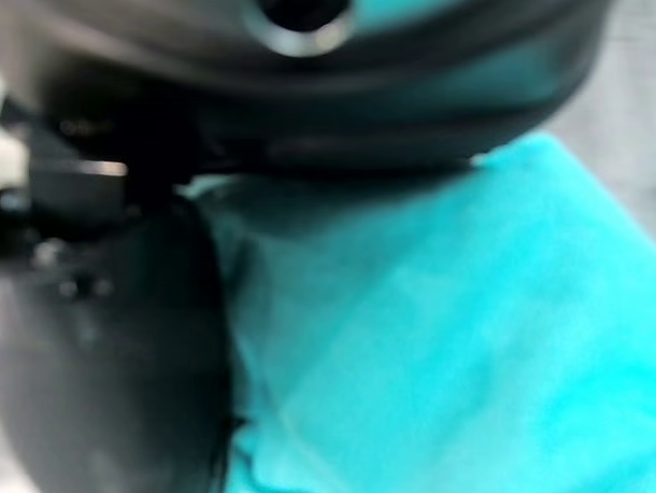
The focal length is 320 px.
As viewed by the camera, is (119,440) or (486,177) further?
(486,177)

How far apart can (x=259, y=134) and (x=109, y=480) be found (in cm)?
7.6

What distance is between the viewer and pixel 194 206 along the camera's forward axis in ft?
0.25

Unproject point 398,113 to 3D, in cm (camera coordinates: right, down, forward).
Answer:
(1.4, -2.6, 6.4)

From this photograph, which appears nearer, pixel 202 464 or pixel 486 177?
pixel 202 464

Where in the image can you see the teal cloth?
[447,335]

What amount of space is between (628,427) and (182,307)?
11.3cm

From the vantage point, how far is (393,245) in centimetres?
9.8

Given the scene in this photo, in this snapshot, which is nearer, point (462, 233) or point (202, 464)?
point (202, 464)

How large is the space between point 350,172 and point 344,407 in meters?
0.06

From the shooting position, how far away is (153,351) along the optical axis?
2.57 inches

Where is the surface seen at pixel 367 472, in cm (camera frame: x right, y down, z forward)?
(1.0, 5.6, 7.8)

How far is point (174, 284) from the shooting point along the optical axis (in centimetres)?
6.8

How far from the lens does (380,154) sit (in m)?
0.08

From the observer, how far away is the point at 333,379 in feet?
0.28

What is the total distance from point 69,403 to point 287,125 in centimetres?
6.8

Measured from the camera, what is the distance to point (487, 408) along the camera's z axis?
0.274 feet

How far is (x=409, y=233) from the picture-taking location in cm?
9.8
